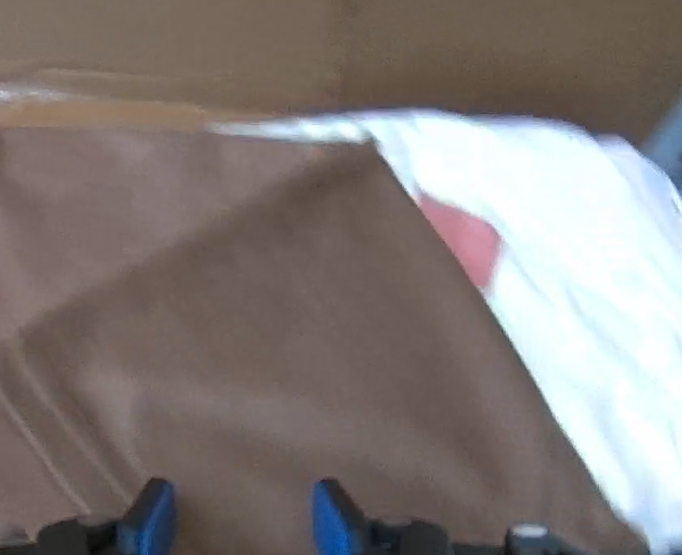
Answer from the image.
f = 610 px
hey which is further back, the brown T-shirt at (215, 300) or the surface at (40, 379)
the brown T-shirt at (215, 300)
Checking: how far is the surface at (94, 464) from my camera right now?
around 0.148 metres
How far from the camera would you say the surface at (156, 46) is?
around 0.346 metres
depth from camera for the surface at (114, 293)
around 0.190 metres
checking depth order, the surface at (163, 214) or the surface at (460, 73) nearer the camera?
the surface at (163, 214)
Give me the depth of the surface at (627, 442).
around 0.230 metres
What is the true 3D distance from the brown T-shirt at (215, 300) to the surface at (460, 73)?
around 0.227 metres
